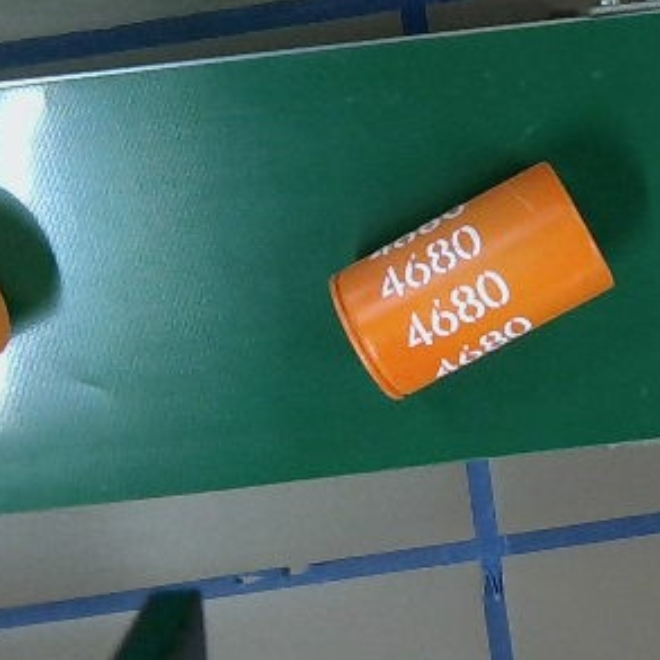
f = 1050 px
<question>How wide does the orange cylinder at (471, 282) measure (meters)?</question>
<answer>Around 0.05 meters, I'd say.</answer>
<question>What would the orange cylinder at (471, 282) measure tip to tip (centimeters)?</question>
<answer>Approximately 8 centimeters.</answer>
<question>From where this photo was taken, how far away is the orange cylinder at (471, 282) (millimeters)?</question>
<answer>329 millimeters from the camera.</answer>
